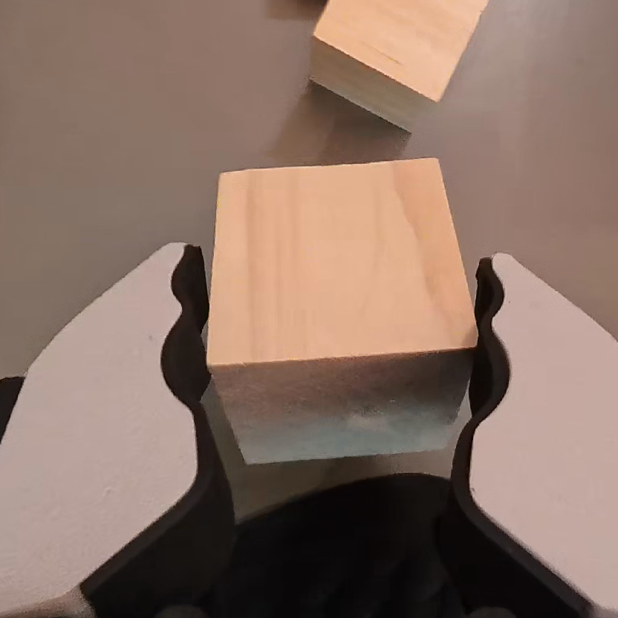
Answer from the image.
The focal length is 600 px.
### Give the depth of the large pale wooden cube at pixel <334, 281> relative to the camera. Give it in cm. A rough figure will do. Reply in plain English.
The large pale wooden cube at pixel <334, 281> lies at roughly 12 centimetres from the camera.

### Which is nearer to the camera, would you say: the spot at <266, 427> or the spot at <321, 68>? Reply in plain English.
Of the spot at <321, 68> and the spot at <266, 427>, the one nearer the lens is the spot at <266, 427>.

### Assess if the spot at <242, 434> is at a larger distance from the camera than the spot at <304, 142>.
No

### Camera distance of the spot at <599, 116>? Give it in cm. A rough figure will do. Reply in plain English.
By my estimate, the spot at <599, 116> is 20 centimetres from the camera.

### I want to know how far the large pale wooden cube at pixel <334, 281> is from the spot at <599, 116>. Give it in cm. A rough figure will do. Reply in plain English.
As the crow flies, the large pale wooden cube at pixel <334, 281> to the spot at <599, 116> is 14 centimetres.

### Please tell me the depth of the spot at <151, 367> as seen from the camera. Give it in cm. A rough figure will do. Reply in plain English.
The depth of the spot at <151, 367> is 9 centimetres.

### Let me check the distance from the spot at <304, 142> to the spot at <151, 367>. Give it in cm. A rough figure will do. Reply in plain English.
distance from the spot at <304, 142> to the spot at <151, 367> is roughly 13 centimetres

